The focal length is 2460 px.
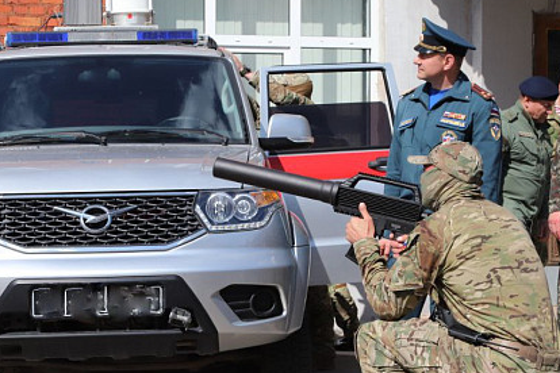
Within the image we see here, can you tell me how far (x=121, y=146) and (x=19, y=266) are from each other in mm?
1383

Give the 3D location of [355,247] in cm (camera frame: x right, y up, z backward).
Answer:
(30, -24, -969)

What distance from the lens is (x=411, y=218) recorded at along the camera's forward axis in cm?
975

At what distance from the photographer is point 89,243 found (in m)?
11.2

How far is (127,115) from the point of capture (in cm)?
1306

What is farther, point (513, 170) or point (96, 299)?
point (513, 170)

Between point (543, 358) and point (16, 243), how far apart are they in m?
2.96

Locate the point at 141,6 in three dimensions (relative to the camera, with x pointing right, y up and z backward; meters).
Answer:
(-0.96, 1.25, -17.03)

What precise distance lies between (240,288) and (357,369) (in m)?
4.85

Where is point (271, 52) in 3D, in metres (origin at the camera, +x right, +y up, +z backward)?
(-0.08, 1.20, -21.99)

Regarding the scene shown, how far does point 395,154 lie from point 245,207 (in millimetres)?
1245

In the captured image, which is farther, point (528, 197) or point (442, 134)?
point (528, 197)

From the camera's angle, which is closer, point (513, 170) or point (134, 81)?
point (134, 81)

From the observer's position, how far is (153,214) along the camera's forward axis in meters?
11.3

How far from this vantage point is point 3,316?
10.9m

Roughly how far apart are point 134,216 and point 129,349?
663mm

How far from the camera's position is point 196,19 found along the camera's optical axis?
21798 millimetres

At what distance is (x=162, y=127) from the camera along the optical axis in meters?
12.9

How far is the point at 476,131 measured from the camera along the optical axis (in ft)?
39.9

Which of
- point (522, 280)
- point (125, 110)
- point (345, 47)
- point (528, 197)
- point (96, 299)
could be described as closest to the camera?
point (522, 280)

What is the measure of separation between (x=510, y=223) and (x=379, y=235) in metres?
0.63

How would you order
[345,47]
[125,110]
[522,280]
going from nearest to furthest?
[522,280]
[125,110]
[345,47]

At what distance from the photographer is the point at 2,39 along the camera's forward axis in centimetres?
2098
